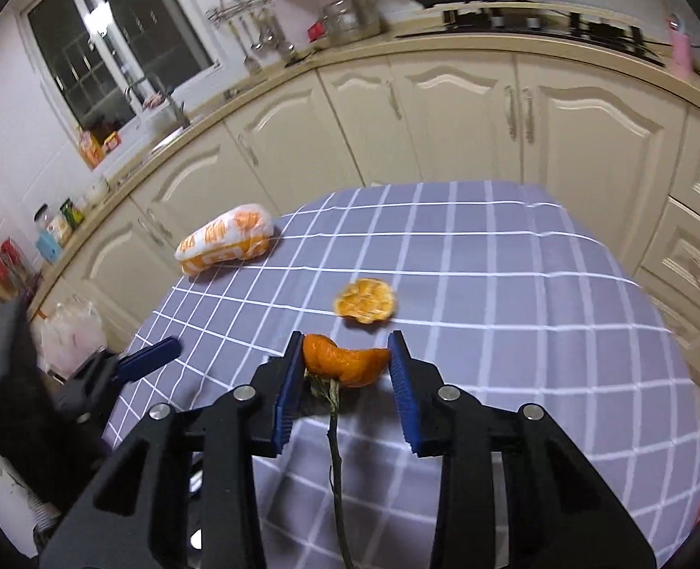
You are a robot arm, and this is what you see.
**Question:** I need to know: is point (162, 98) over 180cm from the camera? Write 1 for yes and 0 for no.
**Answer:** 0

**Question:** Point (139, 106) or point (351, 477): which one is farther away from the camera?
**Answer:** Point (139, 106).

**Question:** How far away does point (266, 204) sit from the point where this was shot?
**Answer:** 110.4cm.

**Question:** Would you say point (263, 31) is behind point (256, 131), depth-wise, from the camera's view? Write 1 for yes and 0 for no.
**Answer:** 1

